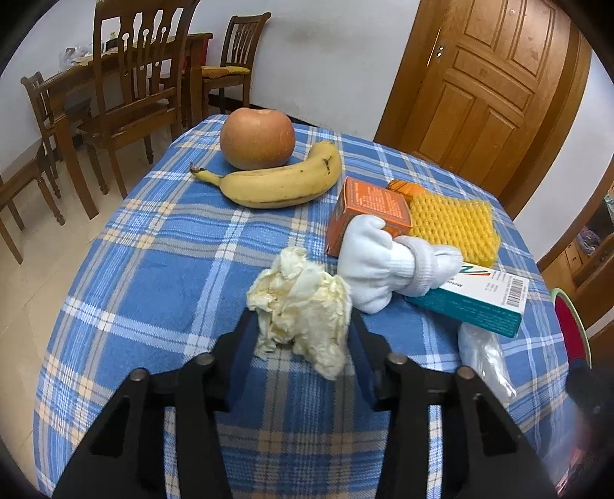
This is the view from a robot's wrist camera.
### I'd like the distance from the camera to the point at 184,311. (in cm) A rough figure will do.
12 cm.

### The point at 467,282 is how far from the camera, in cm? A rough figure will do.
13 cm.

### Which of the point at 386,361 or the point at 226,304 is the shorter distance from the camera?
The point at 386,361.

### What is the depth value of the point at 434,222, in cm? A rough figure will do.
18 cm.

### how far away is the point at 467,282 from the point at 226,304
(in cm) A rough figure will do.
16 cm.

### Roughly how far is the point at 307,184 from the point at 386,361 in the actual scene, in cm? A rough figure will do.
14 cm.

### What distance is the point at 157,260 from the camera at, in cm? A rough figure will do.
14 cm.

